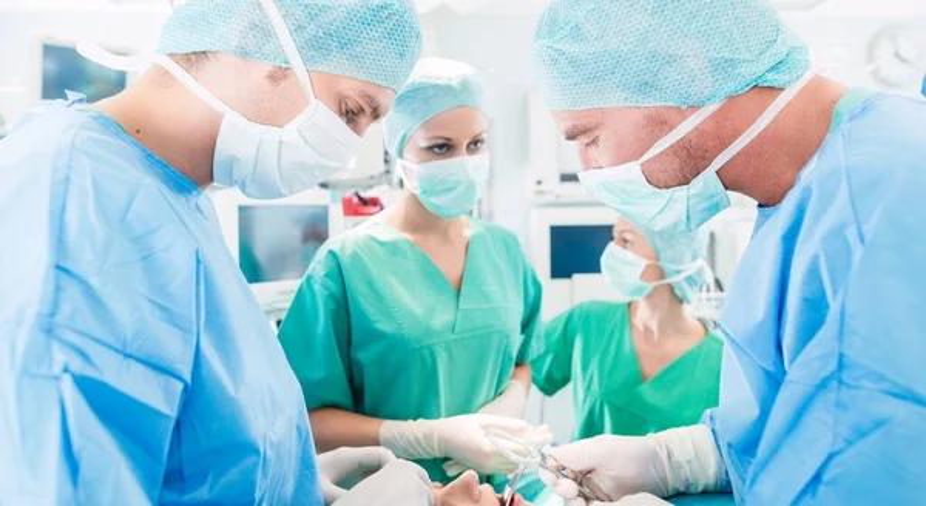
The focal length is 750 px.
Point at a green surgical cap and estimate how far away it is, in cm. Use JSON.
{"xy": [431, 97], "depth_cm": 112.8}
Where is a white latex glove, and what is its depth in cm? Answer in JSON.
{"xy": [452, 440], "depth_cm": 102.1}
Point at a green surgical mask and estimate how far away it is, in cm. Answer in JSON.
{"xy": [633, 270], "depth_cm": 138.1}
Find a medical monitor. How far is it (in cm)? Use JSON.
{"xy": [275, 239], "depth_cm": 162.1}
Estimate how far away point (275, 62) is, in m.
0.754
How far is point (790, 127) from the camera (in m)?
0.729
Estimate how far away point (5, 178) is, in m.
0.616
